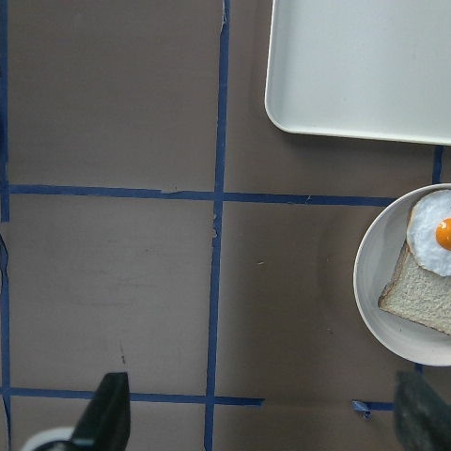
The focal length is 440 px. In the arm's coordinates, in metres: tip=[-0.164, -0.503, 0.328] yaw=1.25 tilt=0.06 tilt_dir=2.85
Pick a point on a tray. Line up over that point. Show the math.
Tray: pixel (411, 70)
Where the gripper would land: (238, 262)
Gap right in the image ≈ 0.190 m
Gap up in the image ≈ 0.206 m
Image right, in the arm's axes = (cos(yaw), sin(yaw)) = (cos(1.25), sin(1.25)) = (0.315, 0.949)
Image up, in the arm's axes = (-sin(yaw), cos(yaw)) = (-0.949, 0.315)
Move = gap right * image right + gap up * image up = 0.190 * (0.315, 0.949) + 0.206 * (-0.949, 0.315) = (-0.136, 0.245) m
Target = tip + move = (-0.164, -0.503) + (-0.136, 0.245) = (-0.300, -0.258) m
Length of the move = sqrt((-0.136)^2 + 0.245^2) = 0.280 m
Lined up already (within 0.02 m)? 0.280 >= 0.02, so no
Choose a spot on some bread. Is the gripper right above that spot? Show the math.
Bread: pixel (445, 304)
Where the gripper would land: (238, 262)
Gap right in the image ≈ 0.225 m
Gap up in the image ≈ -0.049 m
Image right, in the arm's axes = (cos(yaw), sin(yaw)) = (cos(1.25), sin(1.25)) = (0.315, 0.949)
Image up, in the arm's axes = (-sin(yaw), cos(yaw)) = (-0.949, 0.315)
Move = gap right * image right + gap up * image up = 0.225 * (0.315, 0.949) + (-0.049) * (-0.949, 0.315) = (0.117, 0.198) m
Target = tip + move = (-0.164, -0.503) + (0.117, 0.198) = (-0.047, -0.305) m
Length of the move = sqrt(0.117^2 + 0.198^2) = 0.230 m
Lined up (within 0.02 m)? 0.230 >= 0.02, so no
